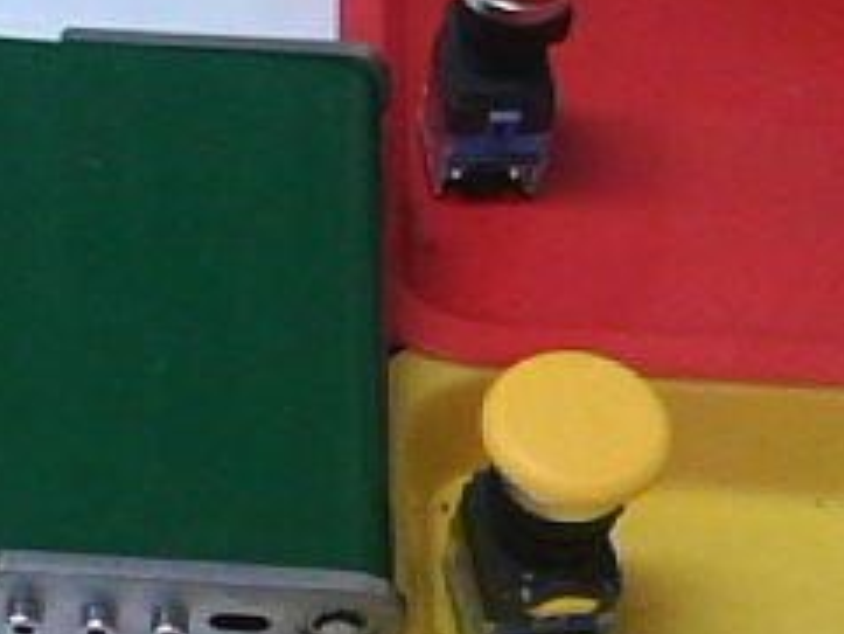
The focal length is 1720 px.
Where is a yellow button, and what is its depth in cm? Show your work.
Position in the image: (576, 439)
Endpoints: (526, 361), (627, 500)
Apparent size = √((627 − 526)² + (500 − 361)²) = 172 px
Actual size ≈ 3.6 cm
Depth = focal length × actual size ÷ apparent size = 1720 × 3.6 ÷ 172 = 36.0 cm
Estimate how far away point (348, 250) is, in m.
0.378
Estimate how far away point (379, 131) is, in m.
0.405
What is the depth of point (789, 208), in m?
0.483
